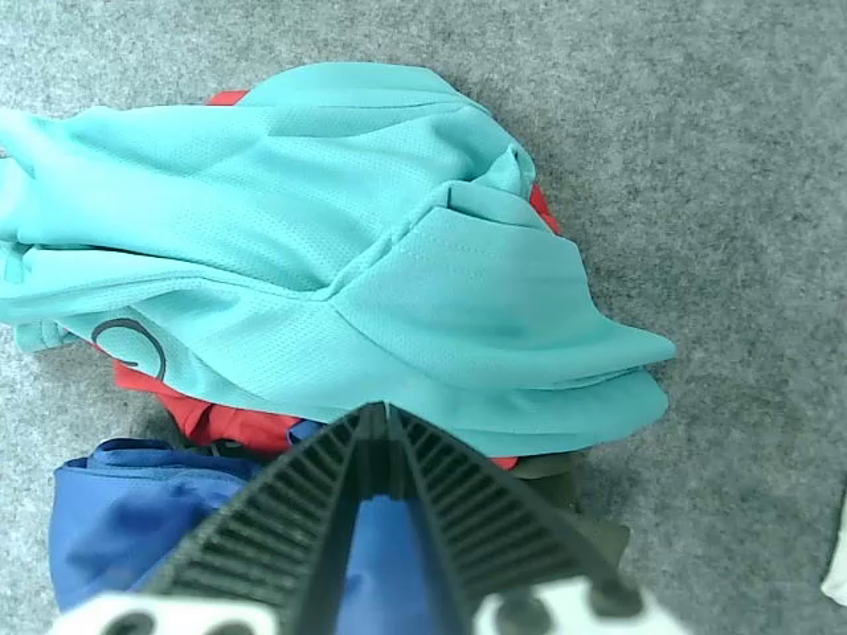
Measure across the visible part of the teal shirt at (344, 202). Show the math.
Actual size ≈ 13.7 cm
Edge pixels: (303, 416), (371, 64)
Size in pixels = √((371 - 303)² + (416 - 64)²) = 359 px
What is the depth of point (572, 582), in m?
0.08
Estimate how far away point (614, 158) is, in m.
0.27
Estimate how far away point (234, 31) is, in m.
0.28
